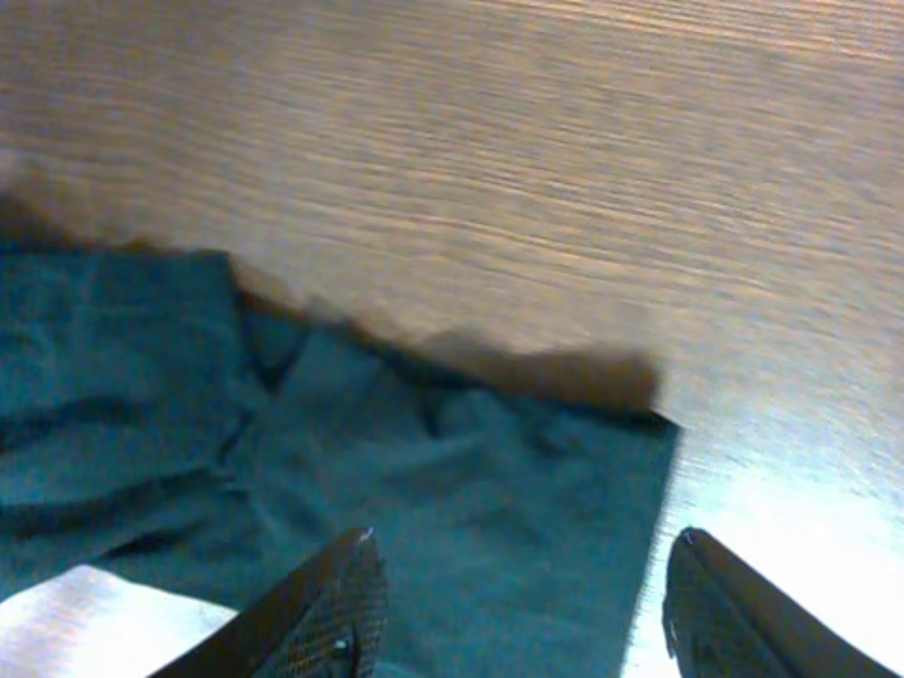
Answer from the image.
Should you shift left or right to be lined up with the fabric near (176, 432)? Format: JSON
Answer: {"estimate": "left"}
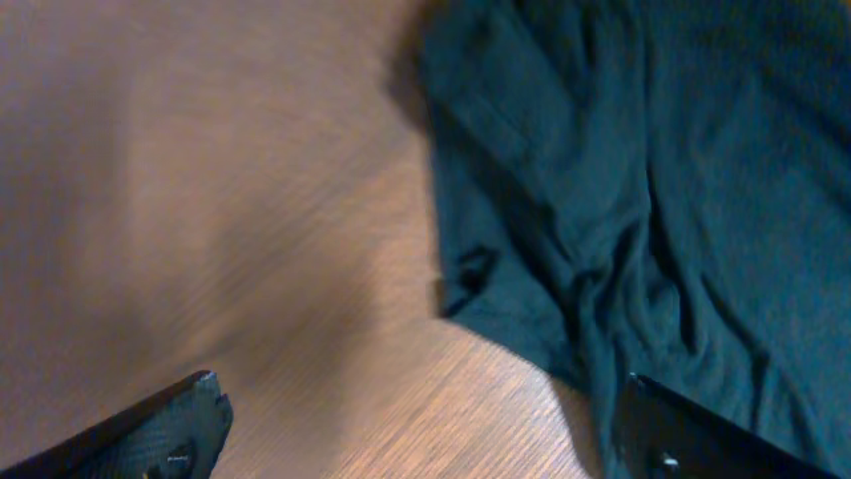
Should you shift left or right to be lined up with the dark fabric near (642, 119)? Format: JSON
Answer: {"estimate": "right"}
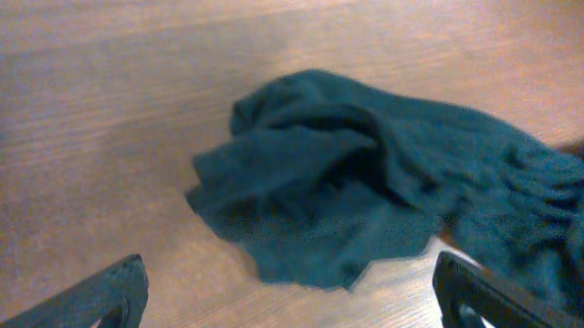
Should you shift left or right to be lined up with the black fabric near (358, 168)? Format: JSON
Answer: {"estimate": "right"}
